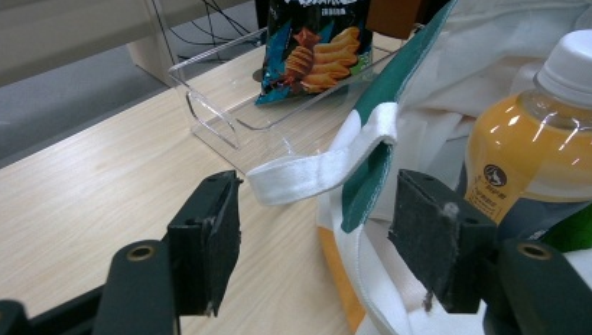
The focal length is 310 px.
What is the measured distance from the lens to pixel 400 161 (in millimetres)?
290

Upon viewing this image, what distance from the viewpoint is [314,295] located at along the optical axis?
0.738ft

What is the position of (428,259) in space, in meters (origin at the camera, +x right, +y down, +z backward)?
(0.035, 0.024, -0.083)

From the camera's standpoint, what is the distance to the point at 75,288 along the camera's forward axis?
23.6 centimetres

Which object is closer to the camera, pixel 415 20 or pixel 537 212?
pixel 537 212

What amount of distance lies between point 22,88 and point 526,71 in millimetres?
2390

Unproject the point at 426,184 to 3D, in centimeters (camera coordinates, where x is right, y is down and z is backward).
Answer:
(3.8, 0.5, -9.1)

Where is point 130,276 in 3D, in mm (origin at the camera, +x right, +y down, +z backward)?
(-32, 21, -59)

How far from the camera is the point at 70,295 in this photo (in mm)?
232

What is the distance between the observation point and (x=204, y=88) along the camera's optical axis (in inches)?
14.93

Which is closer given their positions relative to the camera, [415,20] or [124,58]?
[415,20]

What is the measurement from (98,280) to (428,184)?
25.6 centimetres

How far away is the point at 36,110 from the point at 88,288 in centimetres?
189.0

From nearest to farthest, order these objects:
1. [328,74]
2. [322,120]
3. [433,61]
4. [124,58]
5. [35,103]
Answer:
1. [433,61]
2. [322,120]
3. [328,74]
4. [35,103]
5. [124,58]

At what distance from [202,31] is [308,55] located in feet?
6.457

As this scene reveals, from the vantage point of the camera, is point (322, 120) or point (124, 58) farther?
point (124, 58)

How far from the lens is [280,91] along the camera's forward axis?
366mm

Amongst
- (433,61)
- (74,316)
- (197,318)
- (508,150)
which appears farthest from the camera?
(433,61)

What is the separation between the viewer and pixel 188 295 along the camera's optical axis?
0.073 m

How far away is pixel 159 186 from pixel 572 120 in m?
0.309

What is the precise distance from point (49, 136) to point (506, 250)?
1.863m

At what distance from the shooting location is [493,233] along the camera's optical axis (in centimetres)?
7.0

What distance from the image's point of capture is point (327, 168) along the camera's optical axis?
163 mm
